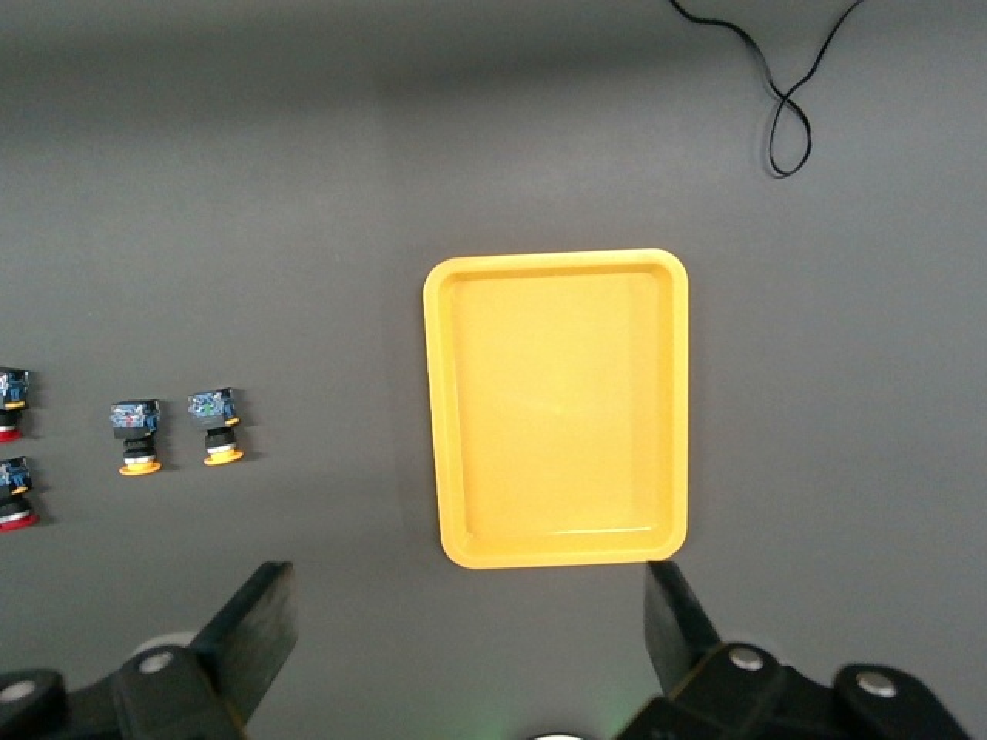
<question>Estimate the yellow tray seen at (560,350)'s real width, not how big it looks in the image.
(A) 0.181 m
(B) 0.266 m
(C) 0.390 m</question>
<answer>B</answer>
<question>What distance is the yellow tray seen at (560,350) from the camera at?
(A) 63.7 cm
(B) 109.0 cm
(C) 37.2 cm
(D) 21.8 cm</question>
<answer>A</answer>
